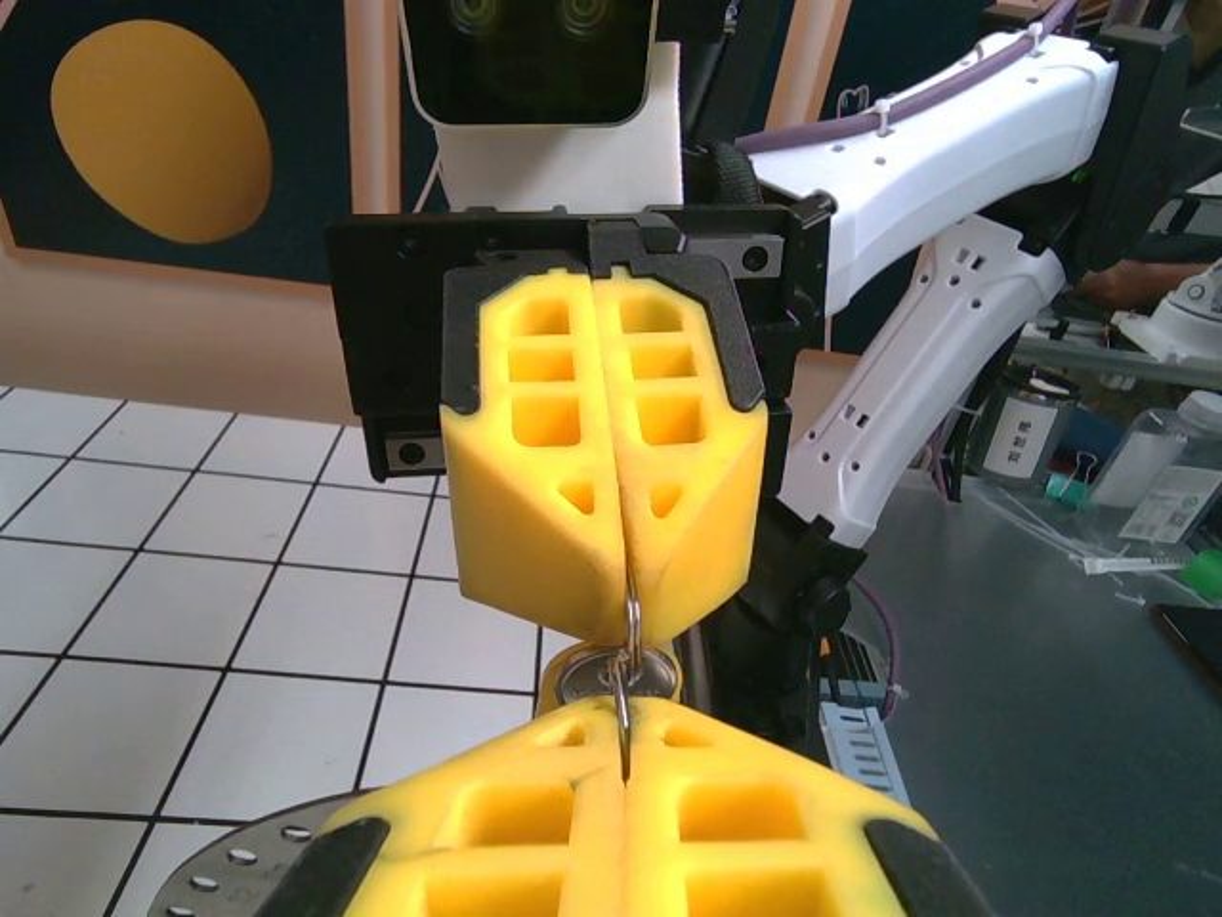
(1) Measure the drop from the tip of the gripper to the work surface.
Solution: 33.7 cm.
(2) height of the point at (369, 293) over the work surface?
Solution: 35.2 cm.
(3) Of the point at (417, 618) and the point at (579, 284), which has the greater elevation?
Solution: The point at (579, 284).
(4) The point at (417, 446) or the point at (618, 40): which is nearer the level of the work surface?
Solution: The point at (417, 446).
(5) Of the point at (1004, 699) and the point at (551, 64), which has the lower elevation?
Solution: The point at (1004, 699).
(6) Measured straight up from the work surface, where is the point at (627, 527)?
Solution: 35.4 cm.
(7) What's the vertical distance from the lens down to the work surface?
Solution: 41.8 cm.
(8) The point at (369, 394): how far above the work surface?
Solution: 32.9 cm.
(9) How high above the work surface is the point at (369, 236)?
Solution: 36.4 cm.
